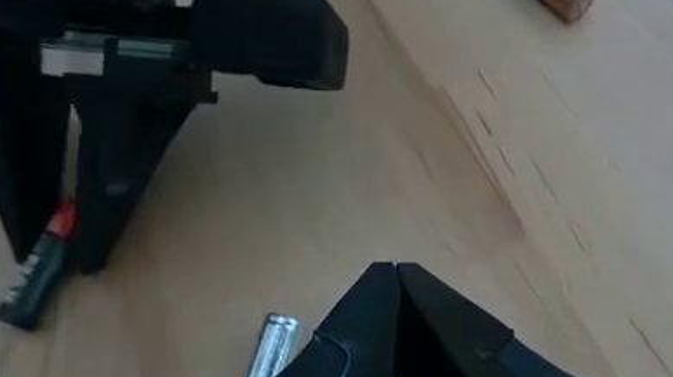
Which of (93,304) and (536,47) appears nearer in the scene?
(93,304)

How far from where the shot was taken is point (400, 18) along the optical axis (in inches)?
9.86

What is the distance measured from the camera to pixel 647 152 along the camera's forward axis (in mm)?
206

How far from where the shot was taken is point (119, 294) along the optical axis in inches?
7.97

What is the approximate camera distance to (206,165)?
22.5cm

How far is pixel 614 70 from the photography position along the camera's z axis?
22.5 centimetres

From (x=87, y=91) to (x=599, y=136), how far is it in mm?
181

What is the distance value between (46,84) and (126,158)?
0.052 metres

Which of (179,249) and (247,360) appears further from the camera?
(179,249)

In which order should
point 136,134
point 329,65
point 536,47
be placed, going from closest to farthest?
point 329,65, point 136,134, point 536,47

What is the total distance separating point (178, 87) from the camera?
17.7 cm

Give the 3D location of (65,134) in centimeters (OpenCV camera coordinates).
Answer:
(-10.8, -2.2, 22.5)

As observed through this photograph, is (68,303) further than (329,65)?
Yes

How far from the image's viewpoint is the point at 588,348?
0.176m

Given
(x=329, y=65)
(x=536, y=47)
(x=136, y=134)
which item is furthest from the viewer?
(x=536, y=47)

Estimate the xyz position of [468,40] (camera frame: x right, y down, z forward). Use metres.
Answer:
(0.056, -0.063, 0.240)

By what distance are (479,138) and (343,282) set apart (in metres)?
0.076

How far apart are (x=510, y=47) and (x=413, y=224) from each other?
9.2cm

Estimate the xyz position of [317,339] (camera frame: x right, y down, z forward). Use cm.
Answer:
(-0.2, 1.9, 7.2)

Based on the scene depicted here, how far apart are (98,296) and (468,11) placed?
191 mm

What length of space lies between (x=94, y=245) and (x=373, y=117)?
0.115 metres

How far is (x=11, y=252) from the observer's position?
21.5cm

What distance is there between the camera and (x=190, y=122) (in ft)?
0.774
